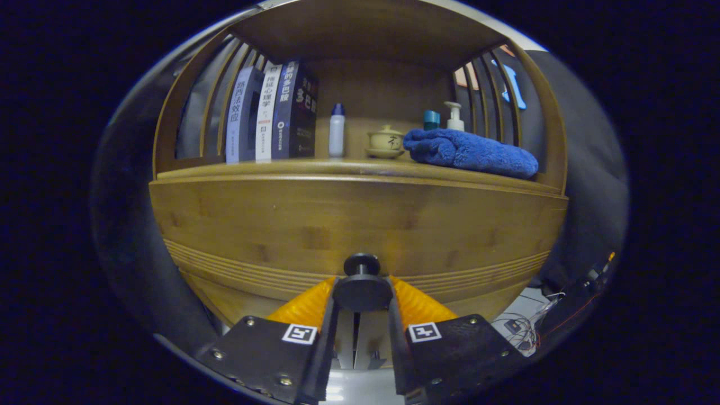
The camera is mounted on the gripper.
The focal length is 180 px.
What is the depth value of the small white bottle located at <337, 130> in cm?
34.0cm
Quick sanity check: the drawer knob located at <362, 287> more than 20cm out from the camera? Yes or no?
No
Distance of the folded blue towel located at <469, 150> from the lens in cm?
16.3cm
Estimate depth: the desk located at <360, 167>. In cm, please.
12.0cm
